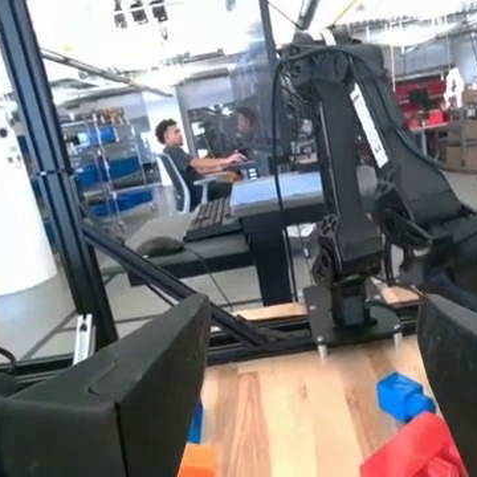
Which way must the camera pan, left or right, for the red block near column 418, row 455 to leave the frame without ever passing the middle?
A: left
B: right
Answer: A
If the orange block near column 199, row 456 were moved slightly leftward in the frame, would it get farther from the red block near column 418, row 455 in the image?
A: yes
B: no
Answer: A
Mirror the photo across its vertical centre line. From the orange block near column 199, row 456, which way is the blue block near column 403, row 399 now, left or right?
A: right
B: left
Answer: B
